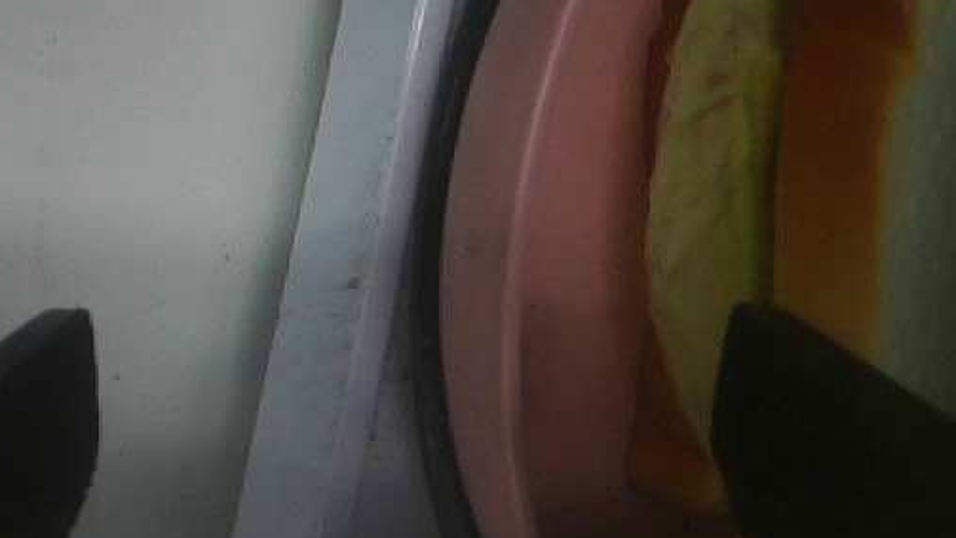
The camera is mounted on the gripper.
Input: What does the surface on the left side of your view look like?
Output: It is a smooth, pale grey-white surface with a few small dark specks on it.
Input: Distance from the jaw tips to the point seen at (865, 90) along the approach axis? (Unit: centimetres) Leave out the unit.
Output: 4.9
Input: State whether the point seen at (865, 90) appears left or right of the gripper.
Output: right
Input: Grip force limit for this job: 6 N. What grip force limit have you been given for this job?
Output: My grip force limit for this job is 6 N.
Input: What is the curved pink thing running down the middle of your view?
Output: It looks like the rim and inner wall of a pink bowl or similar round container.
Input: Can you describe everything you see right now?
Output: I see a pale, speckled surface on the left with a light raised edge and a dark curved band beside it. To the right is a pink, rounded container holding a pale green item and orange-red items, with something pale grey-green at the far right. My two dark gripper fingers show at the lower left and lower right.
